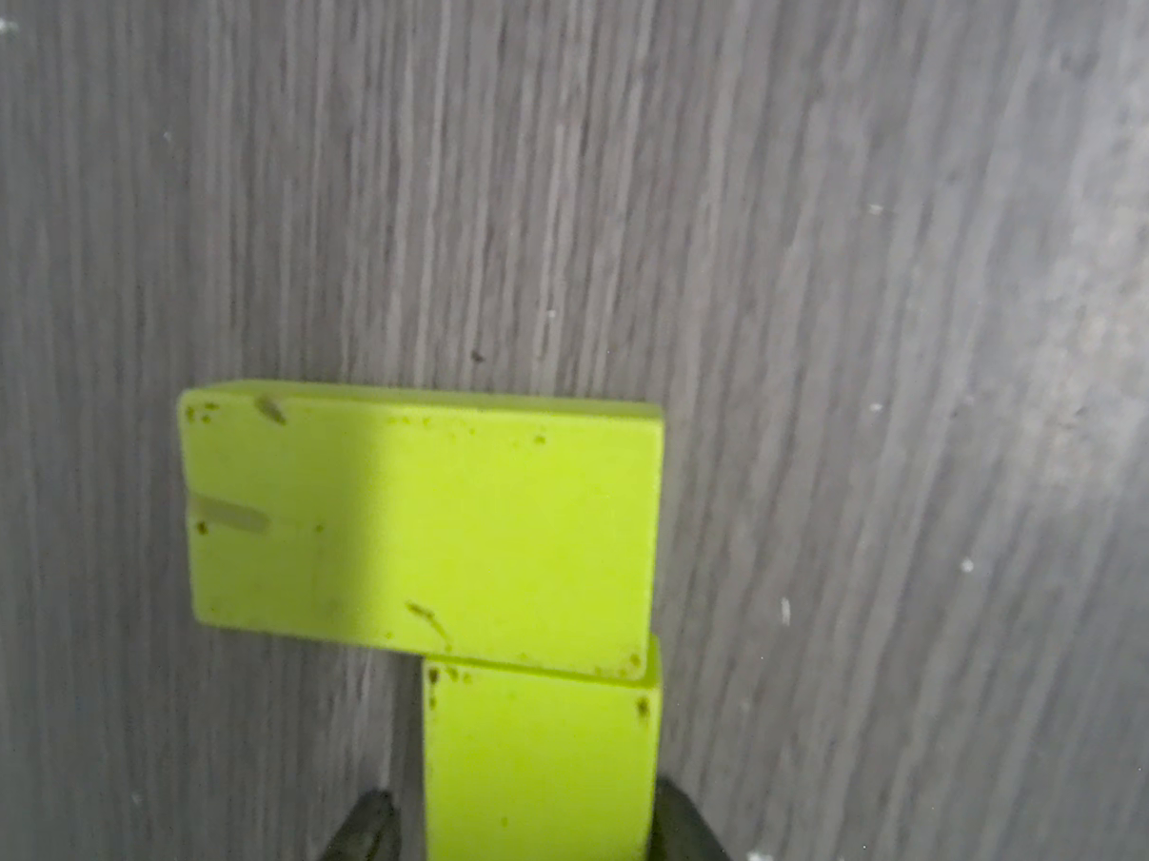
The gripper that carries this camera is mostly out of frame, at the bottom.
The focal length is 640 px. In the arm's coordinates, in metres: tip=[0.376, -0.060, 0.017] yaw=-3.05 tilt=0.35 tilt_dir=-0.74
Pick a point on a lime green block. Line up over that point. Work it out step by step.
Lime green block: pixel (446, 524)
Spot straight below the gripper: (512, 829)
Offset right in the image ≈ -0.005 m
Offset up in the image ≈ 0.048 m
Image right, in the arm's axes = (cos(yaw), sin(yaw)) = (cos(-3.05), sin(-3.05)) = (-0.996, -0.091)
Image up, in the arm's axes = (-sin(yaw), cos(yaw)) = (0.091, -0.996)
Move = offset right × image right + offset up × image up = -0.005 × (-0.996, -0.091) + 0.048 × (0.091, -0.996) = (0.009, -0.047) m
Target = tip + move = (0.376, -0.060) + (0.009, -0.047) = (0.385, -0.107) m
Length of the move = √(0.009² + (-0.047)²) = 0.048 m
Lined up already (within 0.02 m)? 0.048 ≥ 0.02, so no
